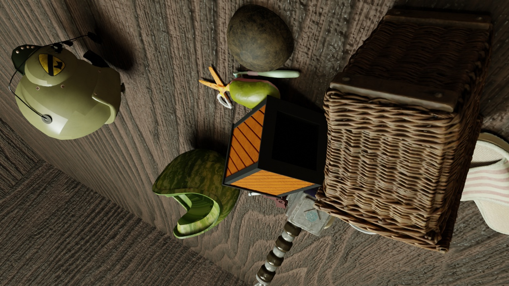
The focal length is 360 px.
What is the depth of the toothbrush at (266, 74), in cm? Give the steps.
Edges: (232, 73), (300, 73)
Real span across the view ≈ 12.8 cm
Span in pixels = 300 − 232 = 68 px
Distance from the camera = focal length × real span ÷ span in pixels = 360 × 12.8 ÷ 68 = 67.8 cm
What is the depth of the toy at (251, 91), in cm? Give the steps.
Edges: (228, 91), (280, 96)
Real span across the view ≈ 10.3 cm
Span in pixels = √((280 − 228)² + (96 − 91)²) = 52 px
Distance from the camera = focal length × real span ÷ span in pixels = 360 × 10.3 ÷ 52 = 71.3 cm
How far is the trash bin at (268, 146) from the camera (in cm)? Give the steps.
Edges: (228, 146), (326, 146)
Real span across the view ≈ 19.8 cm
Span in pixels = 326 − 228 = 98 px
Distance from the camera = focal length × real span ÷ span in pixels = 360 × 19.8 ÷ 98 = 72.7 cm
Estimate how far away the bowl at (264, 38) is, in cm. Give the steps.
Edges: (227, 39), (293, 39)
Real span across the view ≈ 11.4 cm
Span in pixels = 293 − 227 = 66 px
Distance from the camera = focal length × real span ÷ span in pixels = 360 × 11.4 ÷ 66 = 62.2 cm
